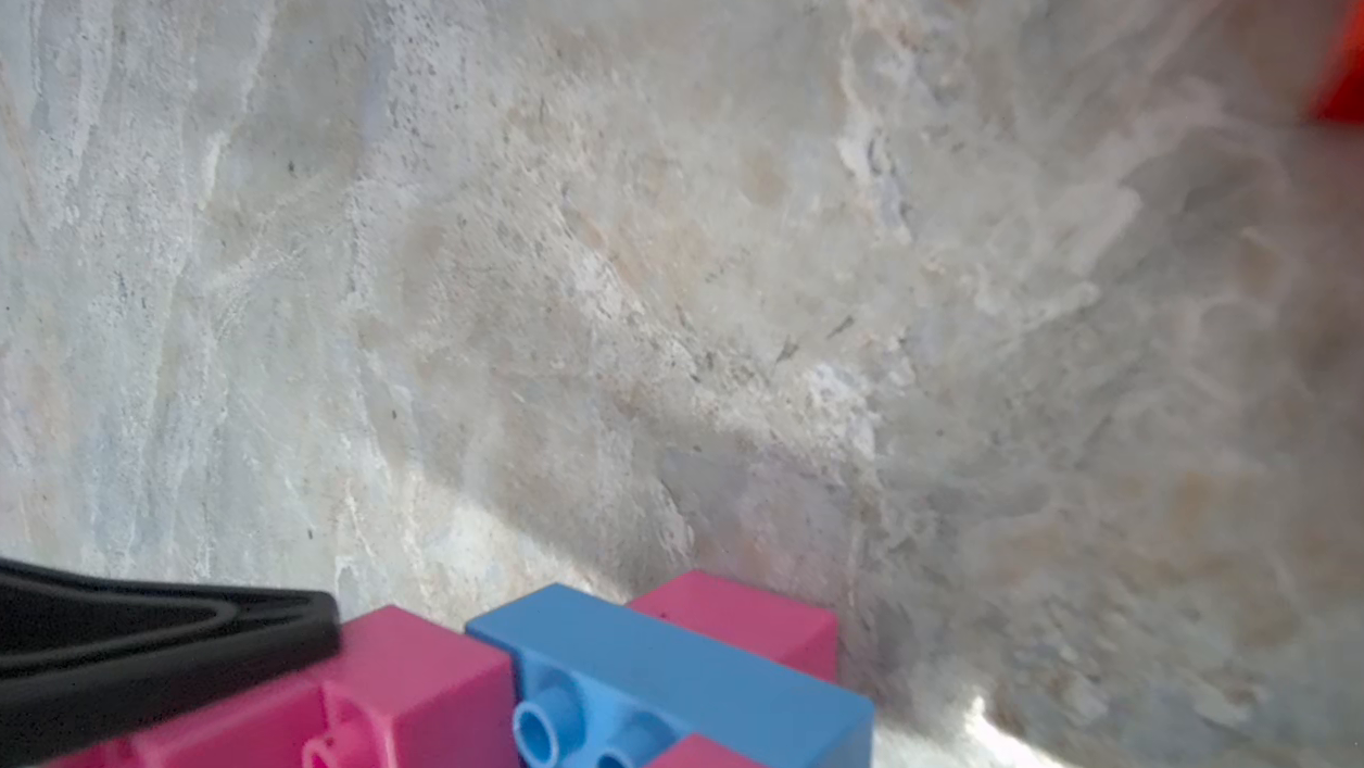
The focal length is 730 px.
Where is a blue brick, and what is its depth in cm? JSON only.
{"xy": [620, 680], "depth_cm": 10.0}
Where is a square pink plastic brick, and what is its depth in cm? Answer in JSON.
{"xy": [409, 766], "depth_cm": 9.4}
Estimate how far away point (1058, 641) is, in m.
0.104
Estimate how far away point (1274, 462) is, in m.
0.087
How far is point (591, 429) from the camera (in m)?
0.144
